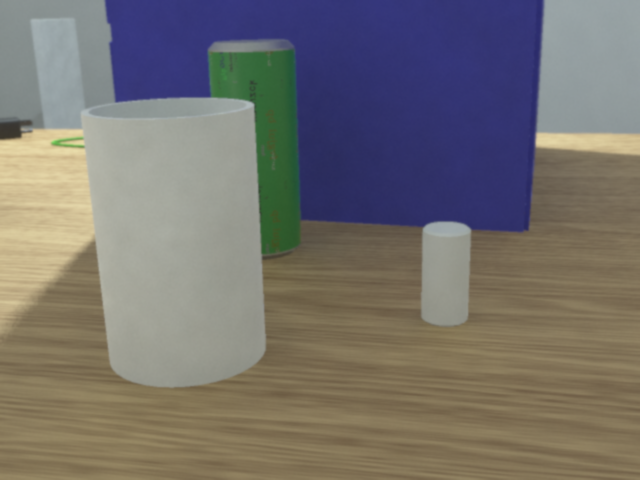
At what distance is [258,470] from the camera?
10.15 inches

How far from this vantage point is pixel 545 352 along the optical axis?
340mm

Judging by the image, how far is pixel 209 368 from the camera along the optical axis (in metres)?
0.32

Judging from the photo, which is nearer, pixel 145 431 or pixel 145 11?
pixel 145 431

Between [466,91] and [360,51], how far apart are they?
0.08 m

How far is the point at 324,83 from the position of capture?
0.53 meters

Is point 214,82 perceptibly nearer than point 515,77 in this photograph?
Yes

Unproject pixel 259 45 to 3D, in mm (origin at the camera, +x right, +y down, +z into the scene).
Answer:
(-35, -114, 437)

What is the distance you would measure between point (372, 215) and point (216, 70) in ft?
0.54

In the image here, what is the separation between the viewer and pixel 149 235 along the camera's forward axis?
0.976 feet

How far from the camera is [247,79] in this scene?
43.9cm

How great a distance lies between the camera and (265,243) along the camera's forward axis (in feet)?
1.54

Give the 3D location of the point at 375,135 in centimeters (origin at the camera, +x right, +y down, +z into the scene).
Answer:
(3.9, -7.4, 53.0)

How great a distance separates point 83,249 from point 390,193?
21.7 centimetres

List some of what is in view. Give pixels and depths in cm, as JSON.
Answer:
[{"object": "mug", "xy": [177, 237], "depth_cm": 29.8}]

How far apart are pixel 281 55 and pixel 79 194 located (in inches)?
11.82

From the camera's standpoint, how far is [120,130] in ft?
0.94

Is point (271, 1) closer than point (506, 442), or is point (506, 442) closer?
point (506, 442)
